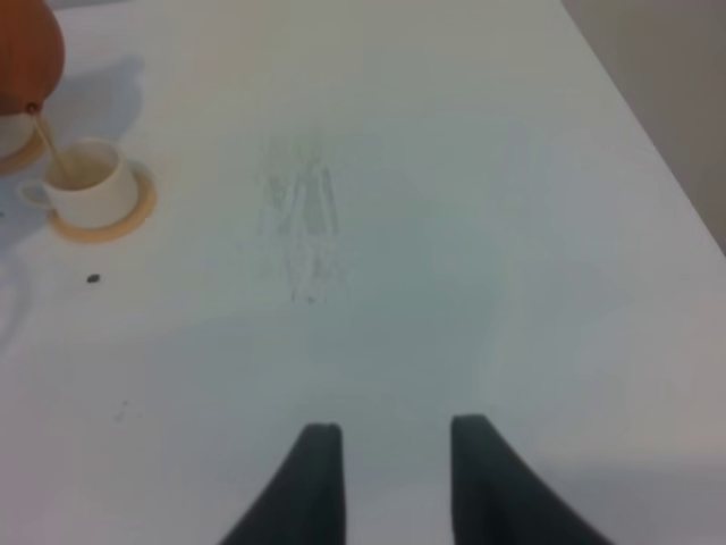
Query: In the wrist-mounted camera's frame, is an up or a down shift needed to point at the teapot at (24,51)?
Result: up
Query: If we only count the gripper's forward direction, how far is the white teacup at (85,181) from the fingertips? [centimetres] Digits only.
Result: 37
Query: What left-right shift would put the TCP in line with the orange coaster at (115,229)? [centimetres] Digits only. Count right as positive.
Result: -17
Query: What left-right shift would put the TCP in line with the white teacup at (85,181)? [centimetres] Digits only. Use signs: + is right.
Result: -20
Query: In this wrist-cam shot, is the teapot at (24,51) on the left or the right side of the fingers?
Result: left
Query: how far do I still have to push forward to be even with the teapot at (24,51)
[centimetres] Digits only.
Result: 33
